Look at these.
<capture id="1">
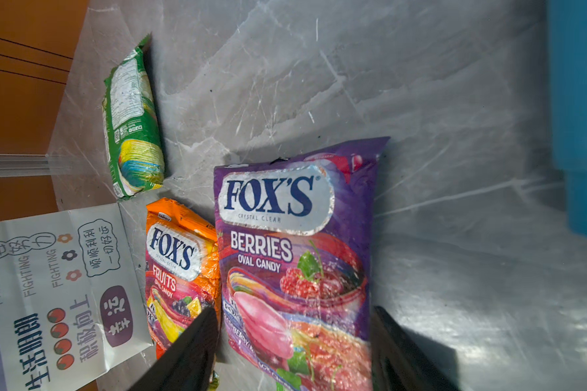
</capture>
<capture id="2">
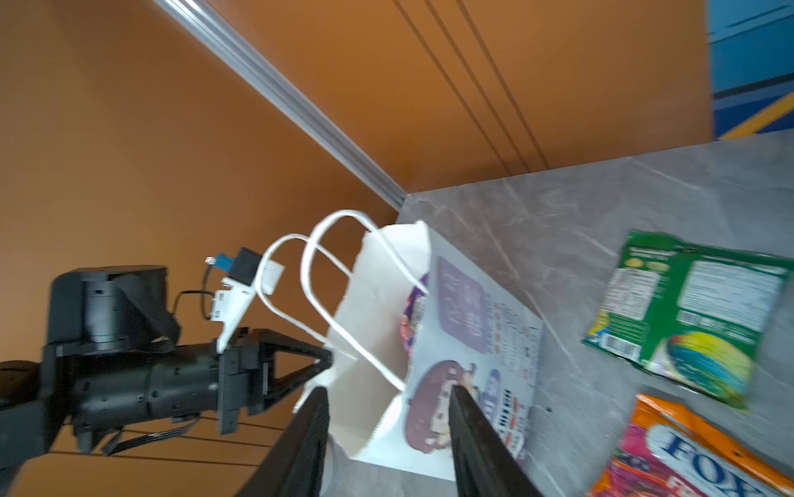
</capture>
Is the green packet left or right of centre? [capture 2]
right
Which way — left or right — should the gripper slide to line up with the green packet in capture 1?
left
